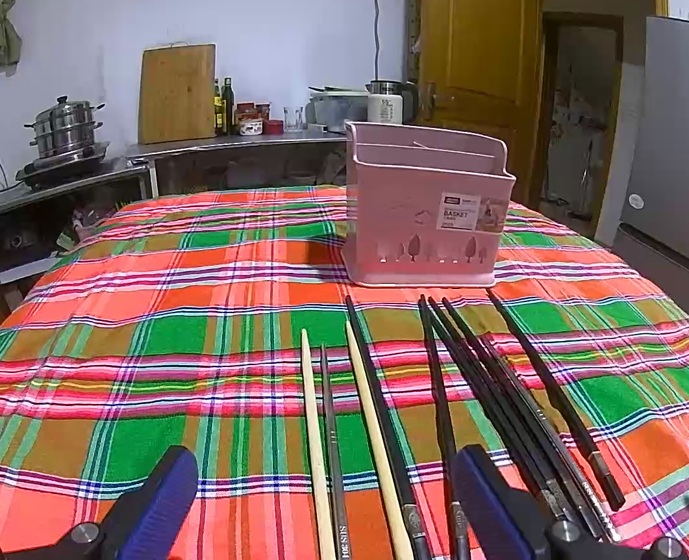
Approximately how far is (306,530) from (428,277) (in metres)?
0.264

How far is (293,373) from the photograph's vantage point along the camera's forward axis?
249 mm

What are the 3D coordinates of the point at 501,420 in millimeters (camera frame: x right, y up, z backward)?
(94, -79, -212)

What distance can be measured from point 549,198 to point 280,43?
9.628 ft

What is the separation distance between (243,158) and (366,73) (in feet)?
2.539

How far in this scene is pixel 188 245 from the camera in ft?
1.404

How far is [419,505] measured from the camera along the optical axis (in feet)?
0.537

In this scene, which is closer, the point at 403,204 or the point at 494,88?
the point at 403,204

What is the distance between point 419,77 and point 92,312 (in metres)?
1.750

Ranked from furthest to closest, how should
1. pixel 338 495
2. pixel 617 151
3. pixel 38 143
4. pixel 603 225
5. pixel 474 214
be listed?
1. pixel 603 225
2. pixel 617 151
3. pixel 38 143
4. pixel 474 214
5. pixel 338 495

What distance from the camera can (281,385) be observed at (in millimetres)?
236

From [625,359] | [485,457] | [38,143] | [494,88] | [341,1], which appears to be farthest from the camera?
[494,88]

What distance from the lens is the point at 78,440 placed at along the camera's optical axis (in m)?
0.178

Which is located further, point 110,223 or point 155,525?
point 110,223

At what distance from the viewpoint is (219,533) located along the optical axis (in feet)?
0.470

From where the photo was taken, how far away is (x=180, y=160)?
5.015 feet

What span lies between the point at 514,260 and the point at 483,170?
122 millimetres

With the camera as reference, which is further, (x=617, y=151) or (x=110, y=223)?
(x=617, y=151)

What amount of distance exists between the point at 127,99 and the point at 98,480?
1752 mm

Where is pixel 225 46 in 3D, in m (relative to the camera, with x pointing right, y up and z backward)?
(-0.509, 1.070, -1.515)

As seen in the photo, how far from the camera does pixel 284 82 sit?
1.699m

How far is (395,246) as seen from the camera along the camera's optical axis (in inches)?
13.98

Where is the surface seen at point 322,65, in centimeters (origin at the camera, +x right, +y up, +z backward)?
(-9.4, 104.5, -173.6)
